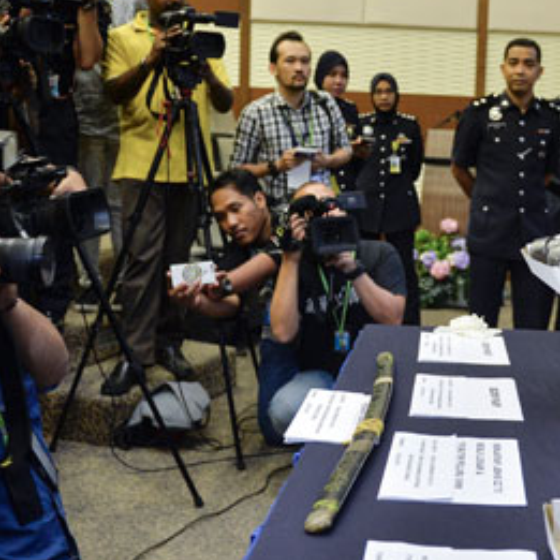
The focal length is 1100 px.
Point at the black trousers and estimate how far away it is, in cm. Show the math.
Position in the image: (153, 264)
Endpoints: (144, 365), (161, 183)
Span in pixels = √((161 - 144)² + (365 - 183)²) = 183 px
Real span ≈ 76.2 cm
Distance = focal length × real span / span in pixels = 1100 × 76.2 / 183 = 458.0 cm
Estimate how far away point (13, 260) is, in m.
1.895
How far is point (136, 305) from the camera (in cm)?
450.0
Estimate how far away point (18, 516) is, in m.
2.104
